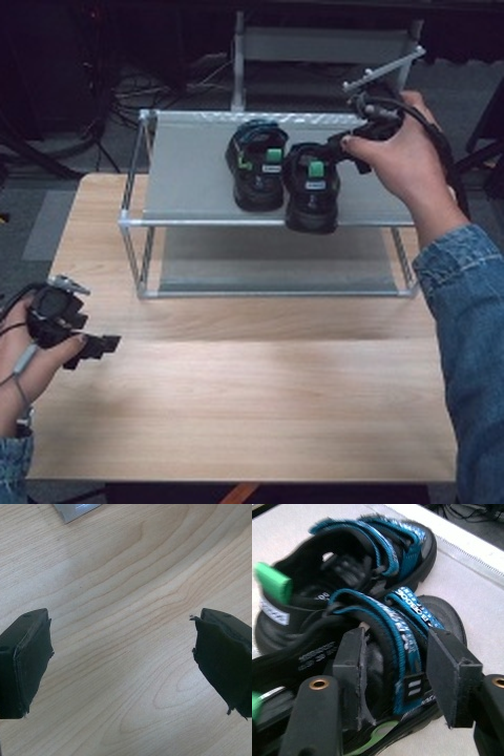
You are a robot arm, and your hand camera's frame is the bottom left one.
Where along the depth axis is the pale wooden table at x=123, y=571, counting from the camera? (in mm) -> 184 millimetres
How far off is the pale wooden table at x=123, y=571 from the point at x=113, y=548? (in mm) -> 21 millimetres
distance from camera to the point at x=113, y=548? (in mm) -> 187 millimetres
